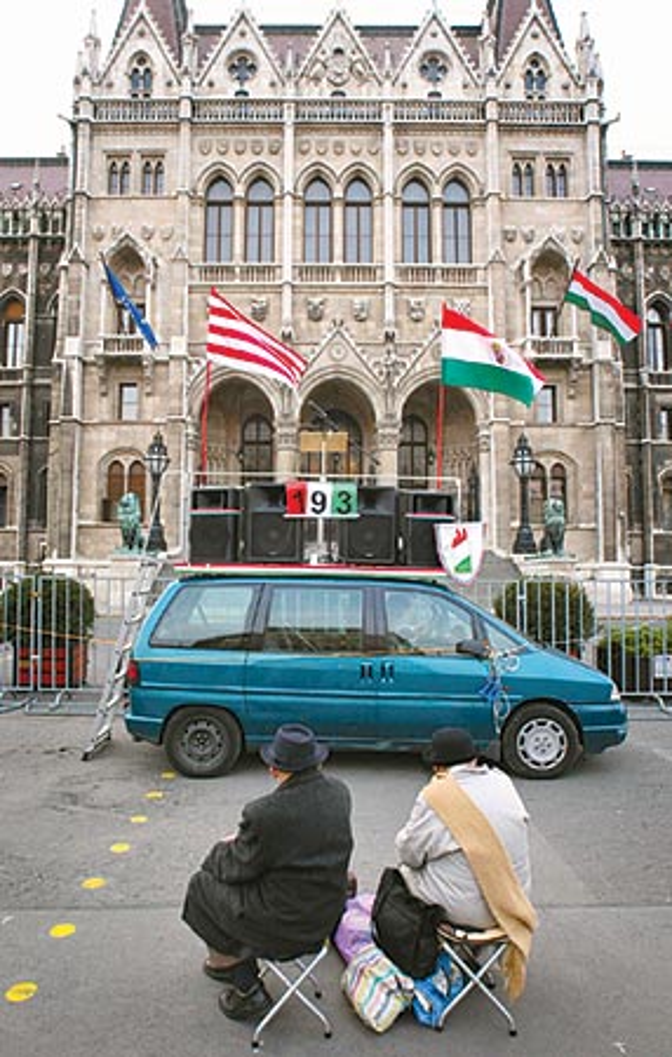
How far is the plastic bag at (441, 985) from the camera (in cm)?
313.7
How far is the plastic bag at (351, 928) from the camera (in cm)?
345.4
